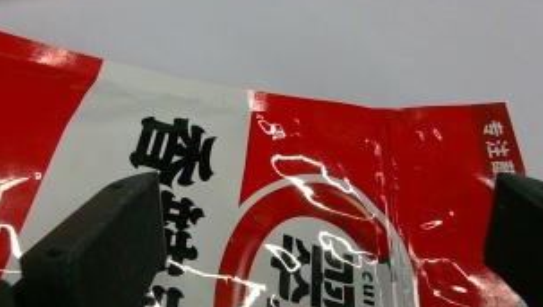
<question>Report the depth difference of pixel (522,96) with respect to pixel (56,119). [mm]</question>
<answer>62</answer>
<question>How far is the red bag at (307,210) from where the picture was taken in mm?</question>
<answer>134</answer>
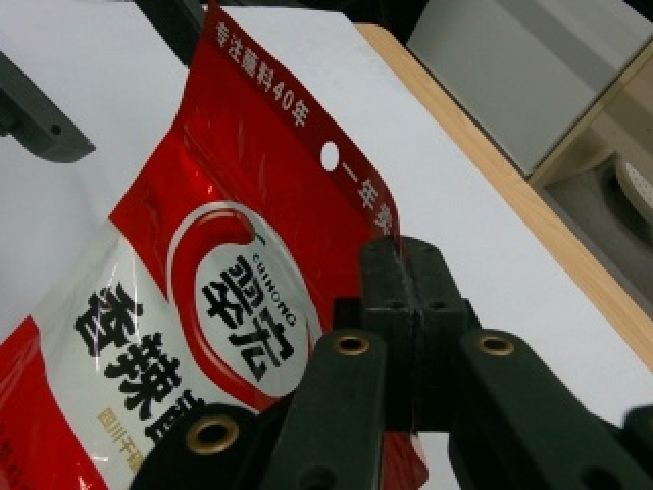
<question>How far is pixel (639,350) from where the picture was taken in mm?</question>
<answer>395</answer>
